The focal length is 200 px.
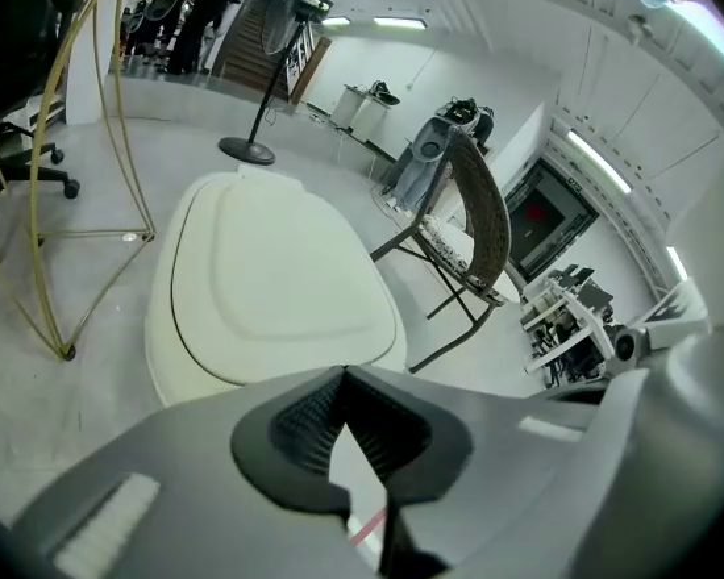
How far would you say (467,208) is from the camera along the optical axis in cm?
40.0

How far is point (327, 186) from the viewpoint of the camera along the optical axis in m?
1.43

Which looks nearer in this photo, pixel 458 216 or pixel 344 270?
pixel 344 270

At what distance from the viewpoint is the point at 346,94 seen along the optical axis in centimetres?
253.6

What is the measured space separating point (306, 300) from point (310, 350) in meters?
0.04

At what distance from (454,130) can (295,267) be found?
54.9 cm

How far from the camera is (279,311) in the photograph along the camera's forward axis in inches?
4.97

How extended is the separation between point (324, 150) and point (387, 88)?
2.10 m

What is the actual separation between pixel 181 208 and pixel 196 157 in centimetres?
117.6

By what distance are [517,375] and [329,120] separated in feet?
14.85

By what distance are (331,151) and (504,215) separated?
2.15 m

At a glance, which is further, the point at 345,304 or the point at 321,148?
the point at 321,148

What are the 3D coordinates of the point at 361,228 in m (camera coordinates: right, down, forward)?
(-0.002, -0.413, 1.293)

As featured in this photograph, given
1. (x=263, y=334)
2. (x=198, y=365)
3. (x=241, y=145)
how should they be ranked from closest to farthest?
1. (x=198, y=365)
2. (x=263, y=334)
3. (x=241, y=145)

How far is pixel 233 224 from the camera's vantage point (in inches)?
5.59

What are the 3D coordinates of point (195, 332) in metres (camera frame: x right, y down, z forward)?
(-0.089, 0.025, 0.086)

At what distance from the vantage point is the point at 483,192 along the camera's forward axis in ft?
1.18

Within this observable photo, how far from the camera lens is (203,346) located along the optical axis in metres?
0.09

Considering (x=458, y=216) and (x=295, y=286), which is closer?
(x=295, y=286)

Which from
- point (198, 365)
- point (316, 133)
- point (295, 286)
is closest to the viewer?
point (198, 365)

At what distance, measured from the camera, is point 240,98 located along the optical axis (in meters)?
0.98

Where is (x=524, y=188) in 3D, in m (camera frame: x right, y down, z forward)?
(4.147, -2.409, 3.884)

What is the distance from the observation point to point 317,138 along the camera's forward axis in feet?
5.43
